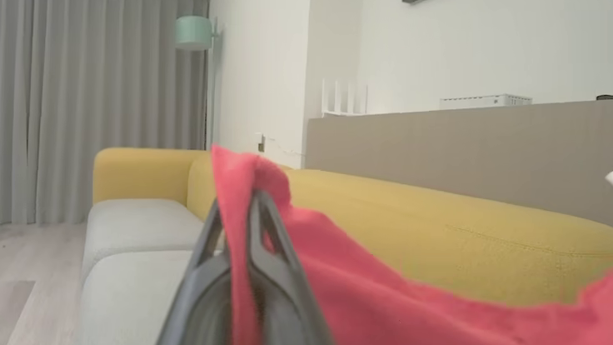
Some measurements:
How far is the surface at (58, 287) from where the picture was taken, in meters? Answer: 1.85 m
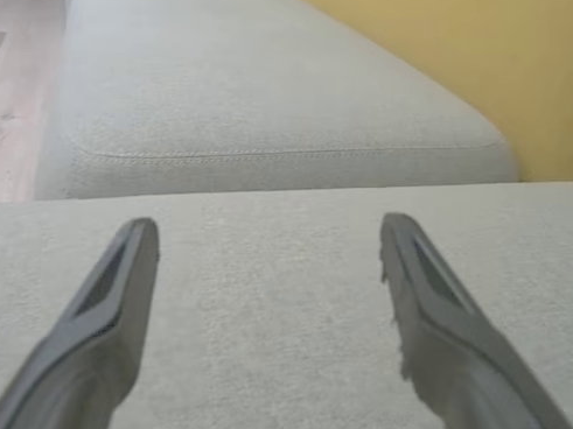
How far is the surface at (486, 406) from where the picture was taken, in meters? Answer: 0.07 m
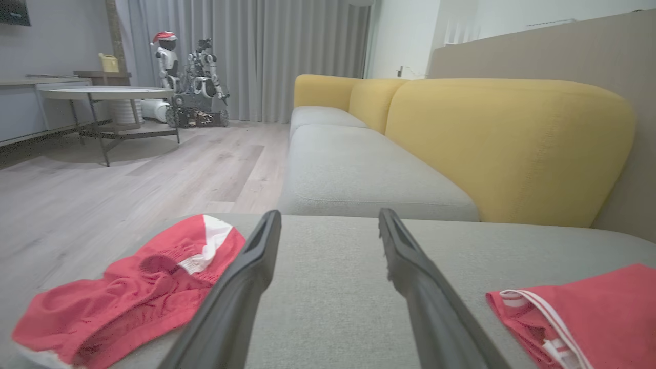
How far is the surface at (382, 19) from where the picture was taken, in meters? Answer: 2.78 m
